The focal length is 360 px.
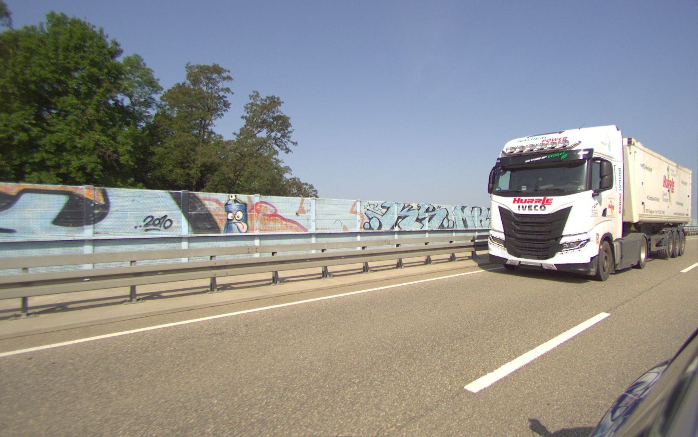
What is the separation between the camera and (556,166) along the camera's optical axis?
10736 mm

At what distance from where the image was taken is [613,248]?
918 centimetres

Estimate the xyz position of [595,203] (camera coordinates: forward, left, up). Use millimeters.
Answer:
(8383, -5839, 241)

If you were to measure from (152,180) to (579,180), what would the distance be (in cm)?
2866

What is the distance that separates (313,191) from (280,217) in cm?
2244

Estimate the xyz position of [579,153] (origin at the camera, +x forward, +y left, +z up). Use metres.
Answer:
(8.64, -5.62, 1.39)

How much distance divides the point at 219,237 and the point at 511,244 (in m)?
7.86

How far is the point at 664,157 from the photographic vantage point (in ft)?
42.0

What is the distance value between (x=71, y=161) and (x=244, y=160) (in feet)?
36.7

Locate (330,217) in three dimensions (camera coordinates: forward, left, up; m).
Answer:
(12.23, 0.48, -0.11)

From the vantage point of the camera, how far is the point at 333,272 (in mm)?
9309

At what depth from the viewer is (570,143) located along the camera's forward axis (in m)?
8.75

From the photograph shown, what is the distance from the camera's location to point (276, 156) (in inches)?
1150

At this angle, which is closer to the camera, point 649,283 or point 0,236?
point 0,236

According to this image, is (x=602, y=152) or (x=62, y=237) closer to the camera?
(x=62, y=237)

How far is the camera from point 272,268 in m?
7.27

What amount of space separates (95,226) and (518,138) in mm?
10878

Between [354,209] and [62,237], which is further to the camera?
[354,209]

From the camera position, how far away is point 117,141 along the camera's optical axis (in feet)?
80.2

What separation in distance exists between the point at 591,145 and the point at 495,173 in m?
2.51

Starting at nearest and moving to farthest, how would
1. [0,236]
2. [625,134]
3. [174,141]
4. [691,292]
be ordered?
[0,236] < [691,292] < [625,134] < [174,141]

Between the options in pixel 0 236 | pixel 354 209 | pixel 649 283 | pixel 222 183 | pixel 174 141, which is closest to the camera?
pixel 0 236

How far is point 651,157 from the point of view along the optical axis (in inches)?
459
